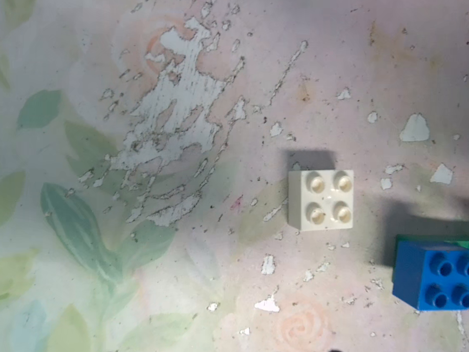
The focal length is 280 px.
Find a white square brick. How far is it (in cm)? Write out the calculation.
Location: (322, 200)
Edges: (287, 200), (353, 200)
Span in pixels = 353 - 287 = 66 px
Physical span ≈ 3.6 cm
Distance = focal length × physical span / span in pixels = 280 × 3.6 / 66 = 15.3 cm
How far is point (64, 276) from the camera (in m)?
0.16
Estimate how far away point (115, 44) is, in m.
0.15
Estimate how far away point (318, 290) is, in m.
0.18
